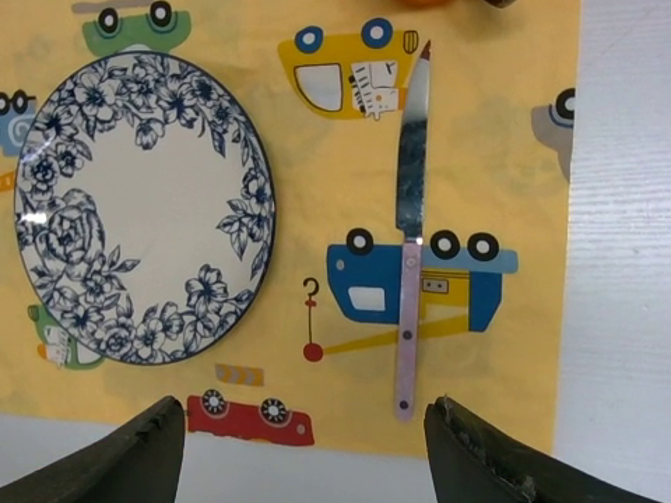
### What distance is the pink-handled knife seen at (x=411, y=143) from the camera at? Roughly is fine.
33 cm

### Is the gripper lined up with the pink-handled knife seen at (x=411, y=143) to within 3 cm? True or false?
false

